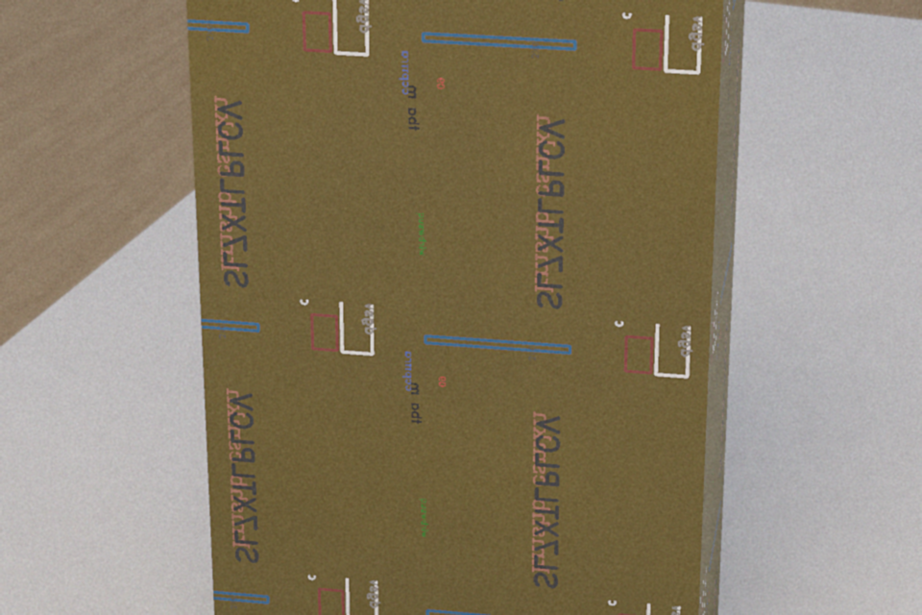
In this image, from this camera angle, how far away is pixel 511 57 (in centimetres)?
47.7

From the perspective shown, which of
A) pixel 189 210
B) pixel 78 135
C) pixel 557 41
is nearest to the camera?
pixel 557 41

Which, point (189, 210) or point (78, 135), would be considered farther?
point (78, 135)

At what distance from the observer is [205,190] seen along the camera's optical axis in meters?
0.498

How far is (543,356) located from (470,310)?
16 millimetres

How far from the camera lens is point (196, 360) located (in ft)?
2.344

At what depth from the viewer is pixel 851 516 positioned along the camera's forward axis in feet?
2.088

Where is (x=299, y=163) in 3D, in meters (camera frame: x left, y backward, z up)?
(0.030, -0.493, 0.026)

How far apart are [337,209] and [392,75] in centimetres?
2.9

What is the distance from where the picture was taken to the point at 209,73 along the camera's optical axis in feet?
1.602

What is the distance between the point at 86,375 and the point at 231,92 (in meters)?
0.231

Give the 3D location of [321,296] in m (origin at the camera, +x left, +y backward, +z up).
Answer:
(0.026, -0.503, 0.002)

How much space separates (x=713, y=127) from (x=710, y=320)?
37 mm

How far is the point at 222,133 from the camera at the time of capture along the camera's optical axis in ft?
1.617

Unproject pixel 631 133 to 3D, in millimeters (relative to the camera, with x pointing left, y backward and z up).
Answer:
(-30, -479, 31)

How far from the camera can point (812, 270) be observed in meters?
0.768

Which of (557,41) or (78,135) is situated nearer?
(557,41)

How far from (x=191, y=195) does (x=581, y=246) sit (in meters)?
0.347

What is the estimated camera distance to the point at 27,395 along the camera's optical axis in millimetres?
696

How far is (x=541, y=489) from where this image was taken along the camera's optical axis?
512 millimetres

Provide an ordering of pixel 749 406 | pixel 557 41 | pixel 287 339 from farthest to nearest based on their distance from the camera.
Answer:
pixel 749 406
pixel 287 339
pixel 557 41

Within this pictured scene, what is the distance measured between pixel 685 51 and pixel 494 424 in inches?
3.26
